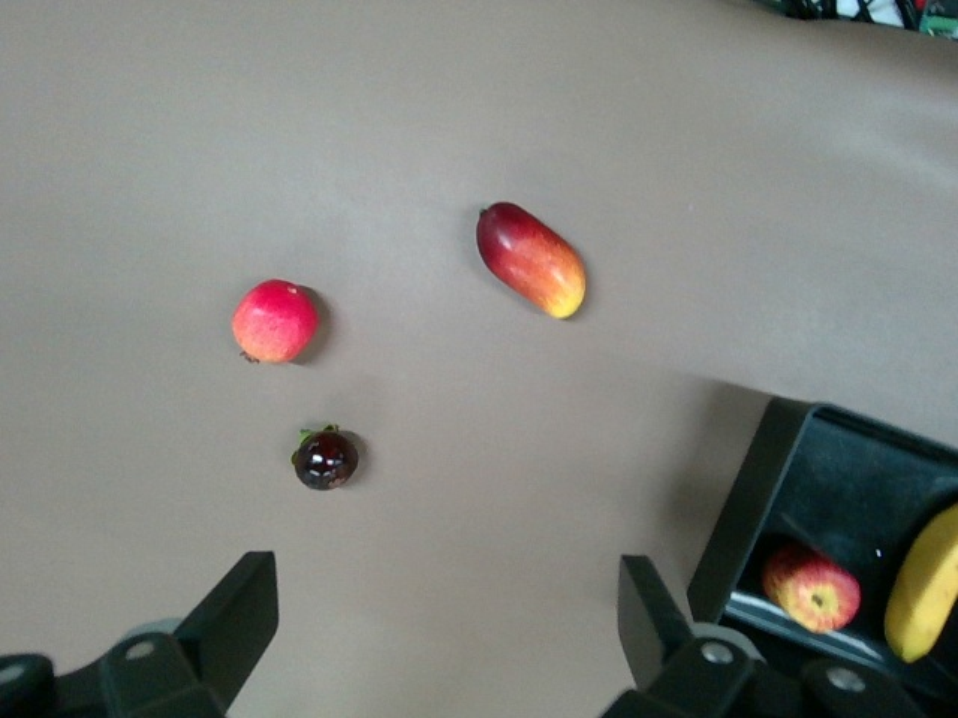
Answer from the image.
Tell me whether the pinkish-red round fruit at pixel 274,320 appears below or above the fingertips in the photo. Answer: above
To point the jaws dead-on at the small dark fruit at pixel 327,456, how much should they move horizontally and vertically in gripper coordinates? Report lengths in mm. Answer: left: 141 mm / down: 60 mm
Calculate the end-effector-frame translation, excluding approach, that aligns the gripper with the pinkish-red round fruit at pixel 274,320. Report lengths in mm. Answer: left: 181 mm / up: 71 mm
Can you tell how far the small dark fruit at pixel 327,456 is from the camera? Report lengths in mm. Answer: 558 mm
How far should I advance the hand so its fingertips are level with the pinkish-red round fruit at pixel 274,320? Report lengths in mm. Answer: 371 mm
